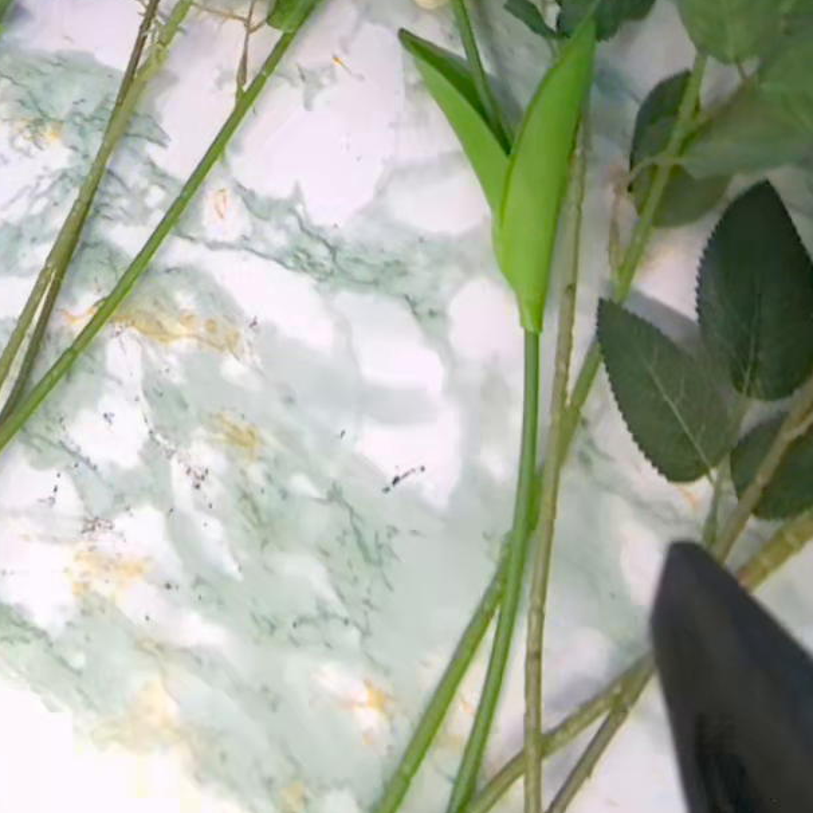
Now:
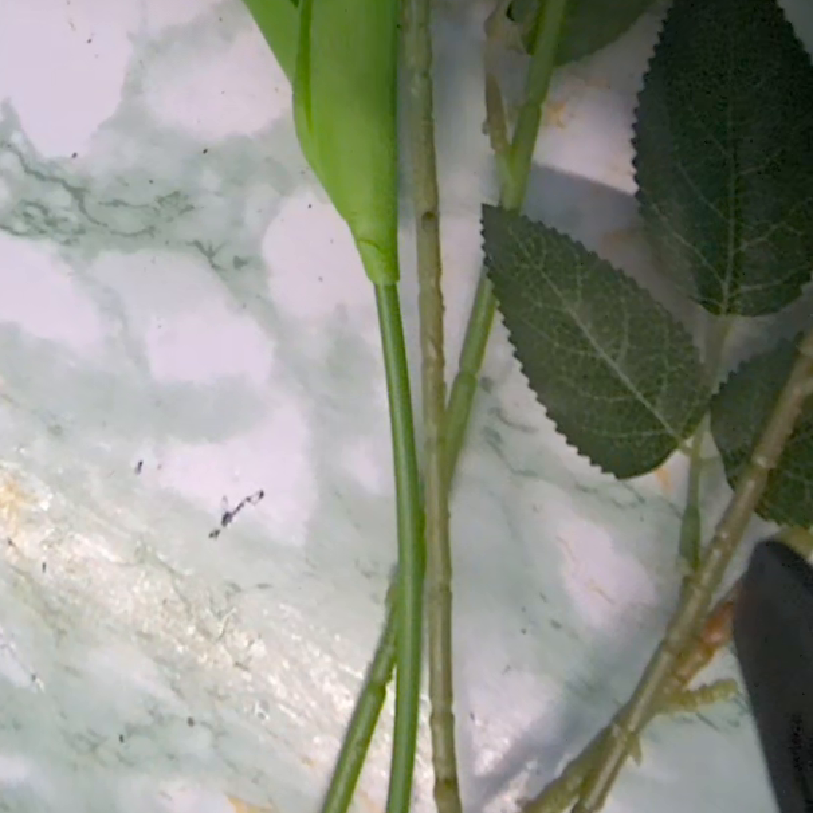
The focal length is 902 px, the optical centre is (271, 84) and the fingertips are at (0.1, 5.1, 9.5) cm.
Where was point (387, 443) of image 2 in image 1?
[515, 445]
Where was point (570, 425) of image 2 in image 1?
[641, 438]
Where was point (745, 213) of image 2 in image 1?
[762, 336]
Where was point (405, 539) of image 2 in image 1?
[520, 509]
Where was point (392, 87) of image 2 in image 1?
[556, 214]
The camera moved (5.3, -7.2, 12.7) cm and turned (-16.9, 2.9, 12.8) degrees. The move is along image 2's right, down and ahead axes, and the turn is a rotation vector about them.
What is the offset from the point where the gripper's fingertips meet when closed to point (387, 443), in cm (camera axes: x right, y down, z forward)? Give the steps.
In image 1: (515, 445)
Lens distortion: small
With the camera's turn undone = (515, 445) rotated by (16.9, -2.9, -12.8) degrees = (493, 109)
Parallax in y = 109 - 443 = -334 px
Pixels from centre = 109 - 84 = 25 px
Depth = (focal length × move down - pixels from centre × move ahead) / parallax = (902 × (-7.2) - 25 × 12.7) / (-334) = (-6494.4 - 317.5) / (-334) = -6811.9 / (-334) = 20.4 cm
Right of the camera ≈ 2.6 cm
Down from the camera ≈ 7.6 cm
Offset = (right, down, depth) - fingertips = (2.6, 7.6, 20.4) - (0.1, 5.1, 9.5) = (2.5, 2.5, 10.9) cm
Between the fingers? no
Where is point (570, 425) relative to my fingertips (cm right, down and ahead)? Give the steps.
In image 1: (641, 438)
Lens distortion: small
With the camera's turn undone = (641, 438) rotated by (16.9, -2.9, -12.8) degrees = (606, 76)
Parallax in y = 76 - 425 = -349 px
Pixels from centre = 76 - 84 = -8 px
Depth = (focal length × move down - pixels from centre × move ahead) / parallax = (902 × (-7.2) - (-8) × 12.7) / (-349) = (-6494.4 - (-101.6)) / (-349) = -6392.8 / (-349) = 18.3 cm
Right of the camera ≈ 6.1 cm
Down from the camera ≈ 6.5 cm
Offset = (right, down, depth) - fingertips = (6.1, 6.5, 18.3) - (0.1, 5.1, 9.5) = (6.0, 1.4, 8.8) cm
Between the fingers? no
